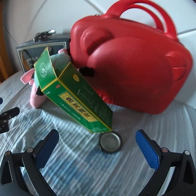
The real-world distance between pixel 66,58 and the small round tin at 111,142 is approximately 215 millimetres.
When pixel 123,99 and pixel 71,50 are compared by camera distance, the farther is pixel 123,99.
Measured point to point, pixel 123,99 and pixel 71,50 are 173 millimetres apart.
A straight line from pixel 106,127 to pixel 47,156 would be 120 millimetres long.
distance from pixel 158,84 to pixel 126,137 is roughly 140 millimetres
The small round tin at 111,142 has a depth from the camera of 177 millimetres.
Comparing pixel 47,156 and pixel 126,137, the smaller distance from the camera belongs to pixel 47,156.
